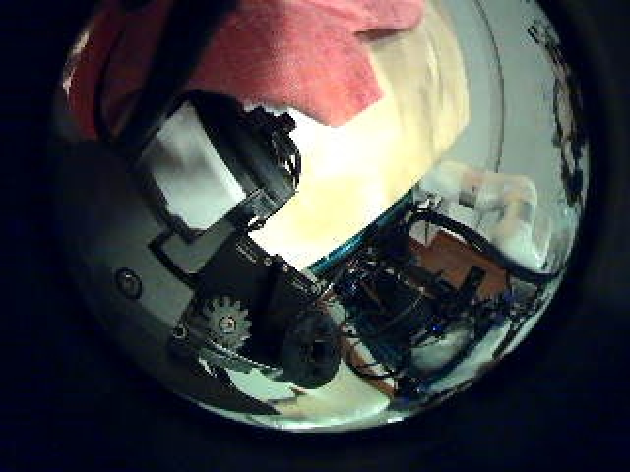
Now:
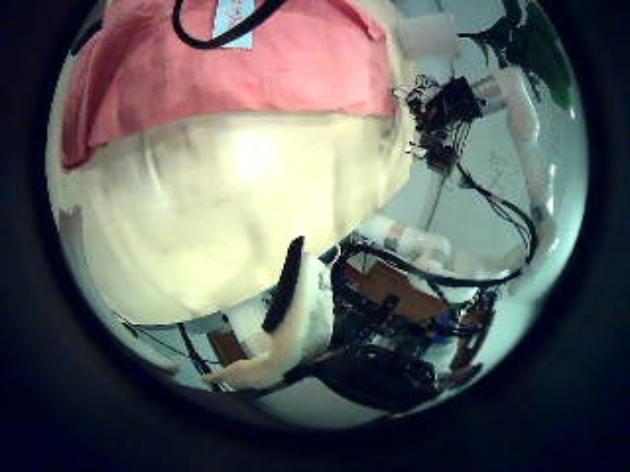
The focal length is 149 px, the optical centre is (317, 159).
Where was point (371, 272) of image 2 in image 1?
[433, 244]
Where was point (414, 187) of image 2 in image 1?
[473, 139]
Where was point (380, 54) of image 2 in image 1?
out of view
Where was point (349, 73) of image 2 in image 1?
out of view
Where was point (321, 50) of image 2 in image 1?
out of view
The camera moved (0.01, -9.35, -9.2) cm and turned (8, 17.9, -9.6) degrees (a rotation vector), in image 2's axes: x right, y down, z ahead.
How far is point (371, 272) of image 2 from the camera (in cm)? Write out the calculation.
In image 1: (433, 244)
Lens distortion: too large to triangulate
Depth ≈ 126.2 cm
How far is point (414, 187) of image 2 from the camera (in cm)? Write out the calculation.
In image 1: (473, 139)
Lens distortion: too large to triangulate
Depth ≈ 106.4 cm
